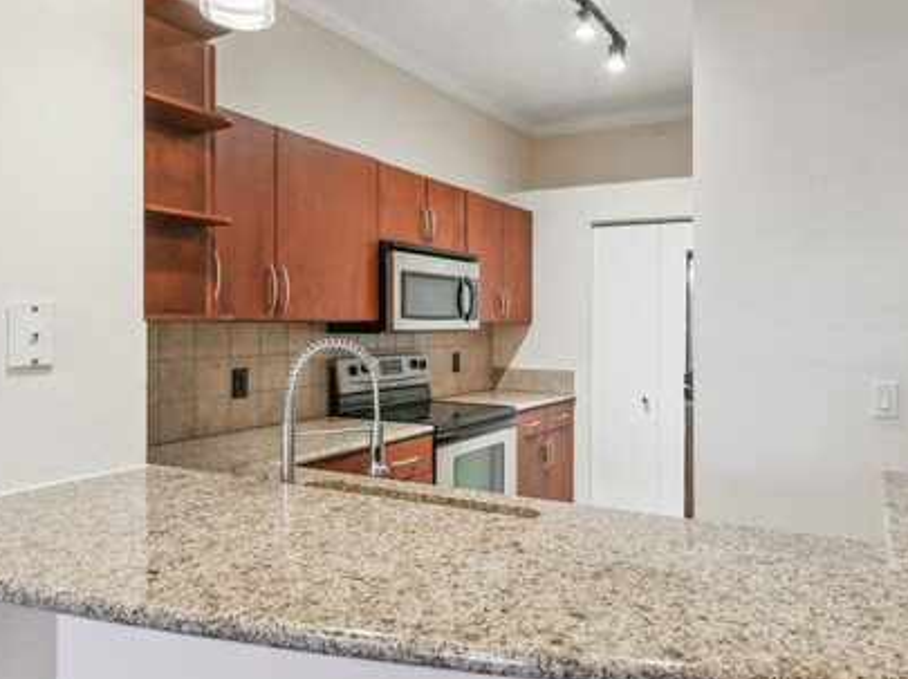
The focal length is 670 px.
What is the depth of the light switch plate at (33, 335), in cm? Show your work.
Edge pixels: (30, 300), (30, 370)
Actual size: about 13.0 cm
Size in pixels = 370 - 300 = 70 px
Distance = focal length * actual size / size in pixels = 670 * 13.0 / 70 = 124.4 cm
